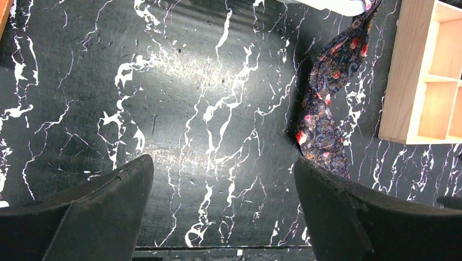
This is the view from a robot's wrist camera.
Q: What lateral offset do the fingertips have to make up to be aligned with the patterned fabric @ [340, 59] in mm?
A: The left/right gap between the gripper fingers and the patterned fabric measures 153 mm to the right.
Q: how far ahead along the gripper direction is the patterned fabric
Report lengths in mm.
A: Depth-wise, along the approach, the patterned fabric lies in front of the fingers by 190 mm.
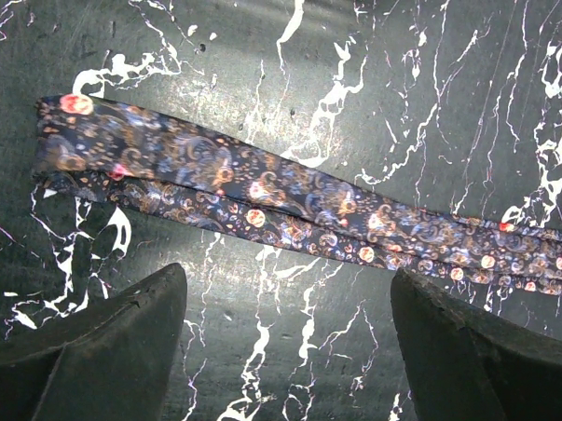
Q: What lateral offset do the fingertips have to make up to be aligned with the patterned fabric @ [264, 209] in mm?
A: The left/right gap between the gripper fingers and the patterned fabric measures 16 mm to the left.
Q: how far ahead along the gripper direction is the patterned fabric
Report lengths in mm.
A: Depth-wise, along the approach, the patterned fabric lies in front of the fingers by 89 mm.
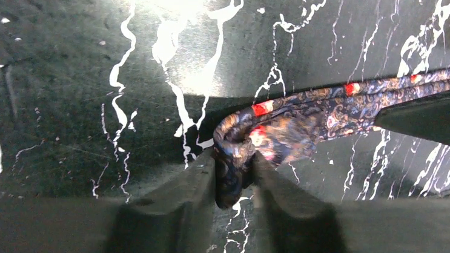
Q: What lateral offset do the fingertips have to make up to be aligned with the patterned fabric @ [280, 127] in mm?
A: The left/right gap between the gripper fingers and the patterned fabric measures 29 mm to the right.
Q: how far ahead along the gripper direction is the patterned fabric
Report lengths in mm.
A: Depth-wise, along the approach, the patterned fabric lies in front of the fingers by 18 mm.
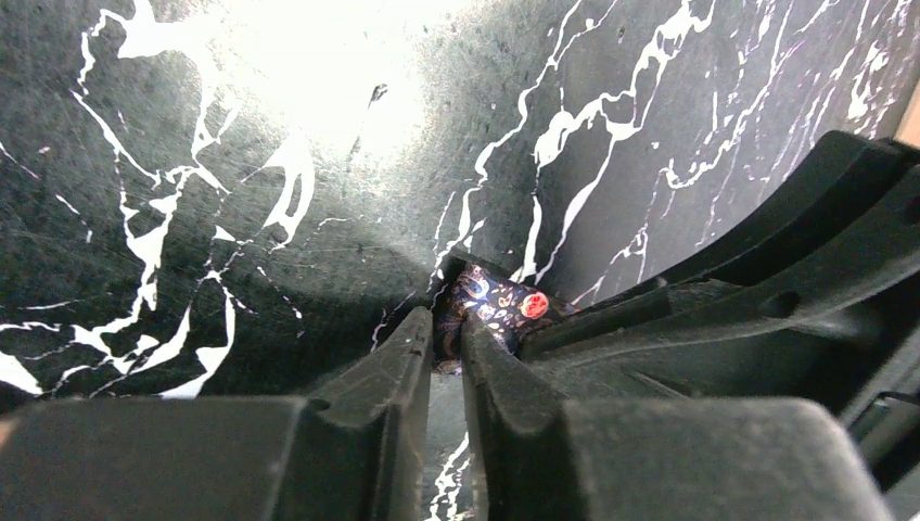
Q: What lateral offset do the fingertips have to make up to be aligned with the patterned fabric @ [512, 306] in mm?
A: The left/right gap between the gripper fingers and the patterned fabric measures 23 mm to the right.
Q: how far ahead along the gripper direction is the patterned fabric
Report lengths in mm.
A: Depth-wise, along the approach, the patterned fabric lies in front of the fingers by 10 mm.
